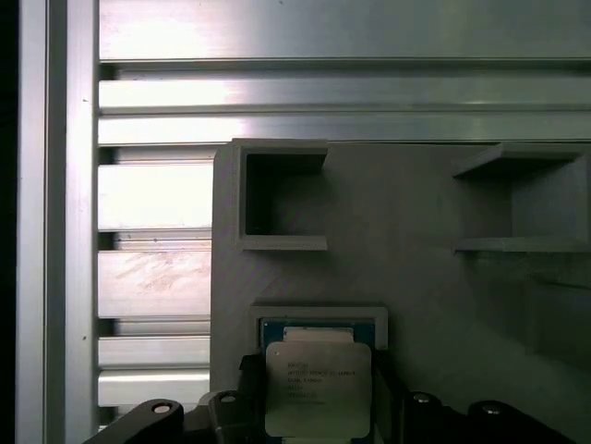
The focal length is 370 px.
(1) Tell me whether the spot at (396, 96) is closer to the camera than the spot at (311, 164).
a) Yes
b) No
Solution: b
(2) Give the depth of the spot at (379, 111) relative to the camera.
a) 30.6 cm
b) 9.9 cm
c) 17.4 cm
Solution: c
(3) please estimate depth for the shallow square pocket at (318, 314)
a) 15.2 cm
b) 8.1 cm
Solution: a
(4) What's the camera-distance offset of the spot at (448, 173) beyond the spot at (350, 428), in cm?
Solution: 2.2 cm
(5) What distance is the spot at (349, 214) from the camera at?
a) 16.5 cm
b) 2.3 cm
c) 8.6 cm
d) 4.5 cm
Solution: a
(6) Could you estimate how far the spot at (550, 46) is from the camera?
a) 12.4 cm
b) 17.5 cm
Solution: b
